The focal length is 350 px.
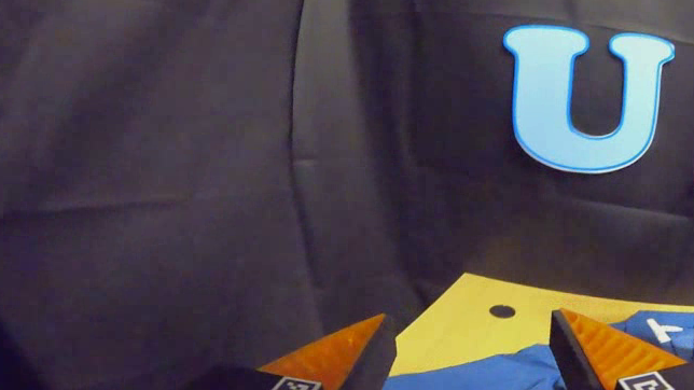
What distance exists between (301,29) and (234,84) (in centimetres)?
18.9

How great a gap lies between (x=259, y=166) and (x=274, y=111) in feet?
0.399

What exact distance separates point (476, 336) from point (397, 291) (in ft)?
1.031

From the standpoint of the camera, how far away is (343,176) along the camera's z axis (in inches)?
28.12

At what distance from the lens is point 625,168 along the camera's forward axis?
454mm

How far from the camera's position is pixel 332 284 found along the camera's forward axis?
77.8 cm

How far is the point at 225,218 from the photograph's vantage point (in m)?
0.638

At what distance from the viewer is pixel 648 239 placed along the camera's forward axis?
1.532 ft

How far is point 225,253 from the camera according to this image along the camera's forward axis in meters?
0.646

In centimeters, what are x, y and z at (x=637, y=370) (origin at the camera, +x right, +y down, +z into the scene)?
(7.9, 6.6, 6.4)

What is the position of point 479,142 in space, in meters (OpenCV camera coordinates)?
(0.241, -0.110, 0.593)

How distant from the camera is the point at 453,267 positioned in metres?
0.725

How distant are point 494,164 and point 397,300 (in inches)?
17.97

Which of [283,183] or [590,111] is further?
[283,183]

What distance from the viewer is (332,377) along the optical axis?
3.84 inches

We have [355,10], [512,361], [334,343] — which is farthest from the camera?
[355,10]

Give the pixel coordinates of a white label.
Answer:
[664,331]

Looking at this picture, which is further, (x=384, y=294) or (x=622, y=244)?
(x=384, y=294)
